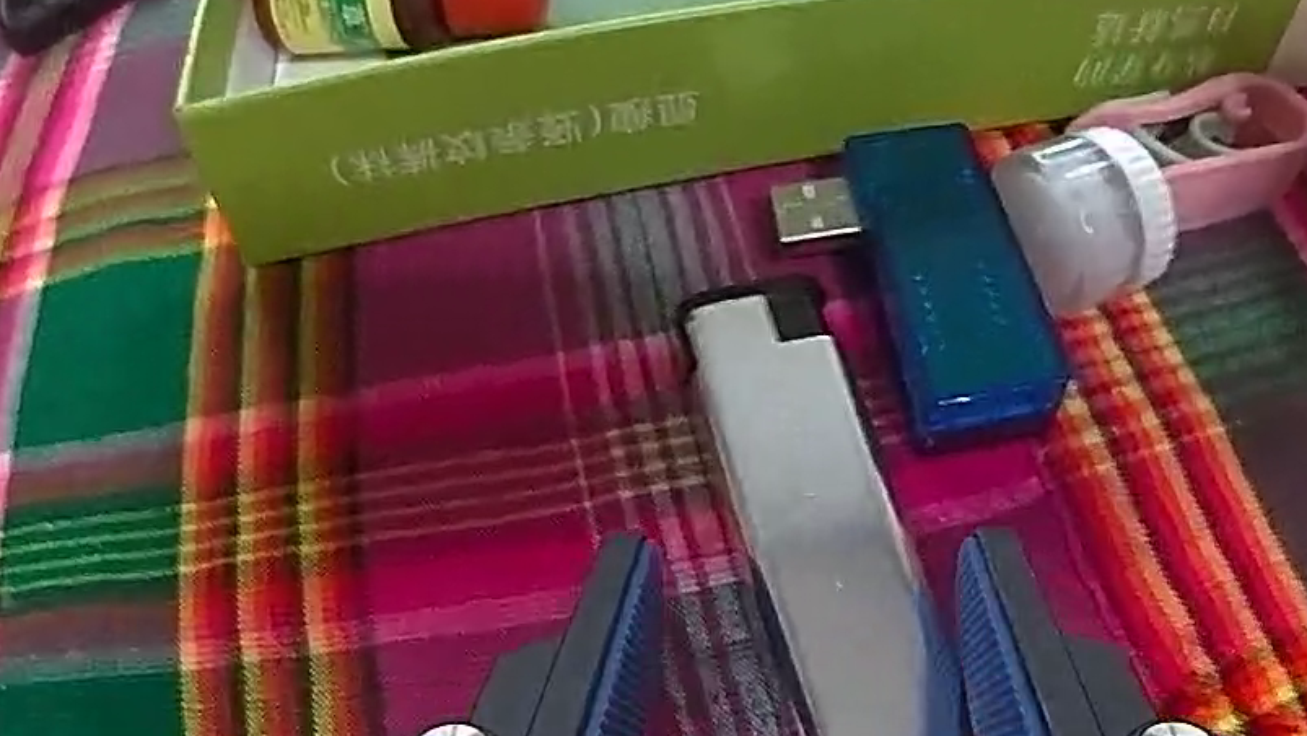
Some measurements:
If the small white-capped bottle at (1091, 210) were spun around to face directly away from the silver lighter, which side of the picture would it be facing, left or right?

Right.

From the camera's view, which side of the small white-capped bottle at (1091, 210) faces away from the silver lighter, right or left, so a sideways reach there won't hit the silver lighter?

Right.

